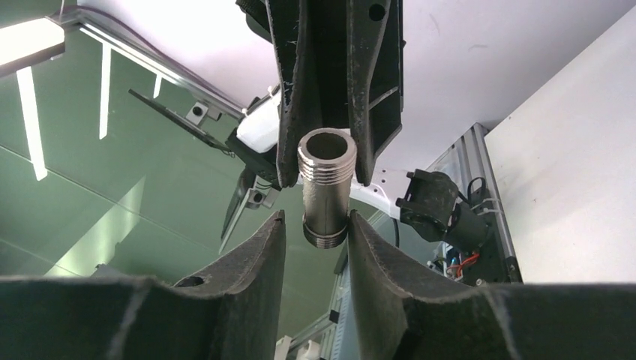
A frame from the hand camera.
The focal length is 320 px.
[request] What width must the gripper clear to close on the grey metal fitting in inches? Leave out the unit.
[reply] 0.6
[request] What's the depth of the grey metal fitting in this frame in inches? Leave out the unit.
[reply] 4.3
